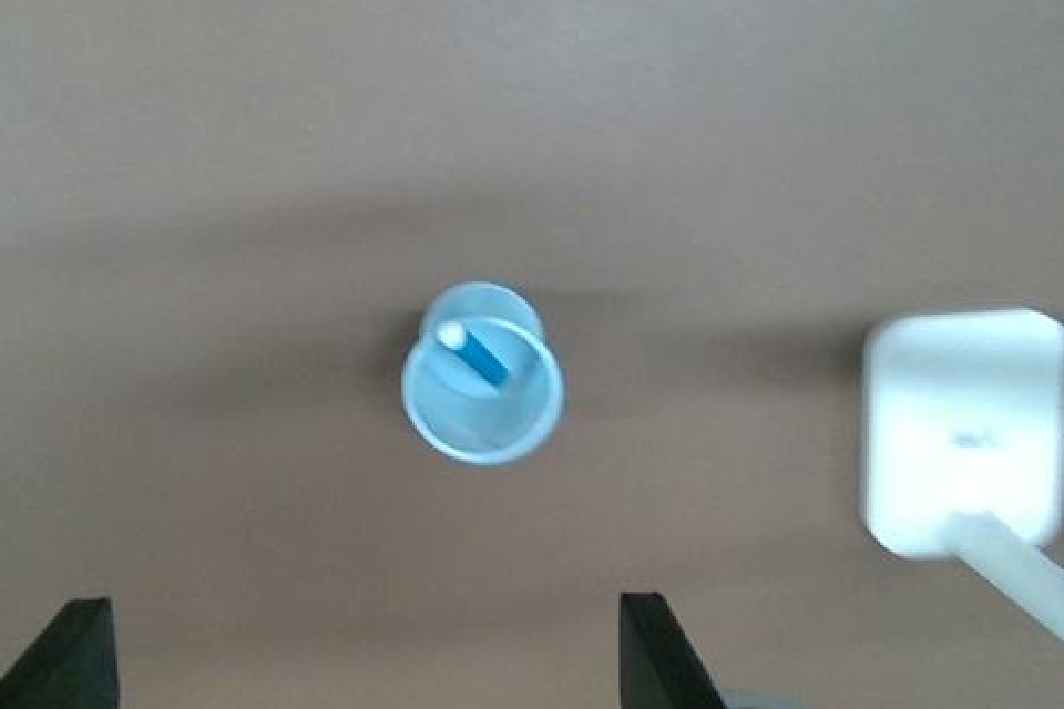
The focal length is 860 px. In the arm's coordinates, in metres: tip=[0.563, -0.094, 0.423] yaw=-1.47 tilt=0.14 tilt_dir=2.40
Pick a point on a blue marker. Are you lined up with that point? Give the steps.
Blue marker: at (455, 335)
Going straight down, the gripper lands at: (469, 257)
Error right in the image: about -0.003 m
Error up in the image: about -0.028 m
Image right, in the arm's axes = (cos(yaw), sin(yaw)) = (cos(-1.47), sin(-1.47)) = (0.101, -0.995)
Image up, in the arm's axes = (-sin(yaw), cos(yaw)) = (0.995, 0.101)
Move = error right * image right + error up * image up = -0.003 * (0.101, -0.995) + (-0.028) * (0.995, 0.101) = (-0.028, 0.000) m
Target = tip + move = (0.563, -0.094) + (-0.028, 0.000) = (0.535, -0.094) m
Distance to move = sqrt((-0.028)^2 + 0.000^2) = 0.028 m
Lined up (within 0.02 m)? 0.028 >= 0.02, so no
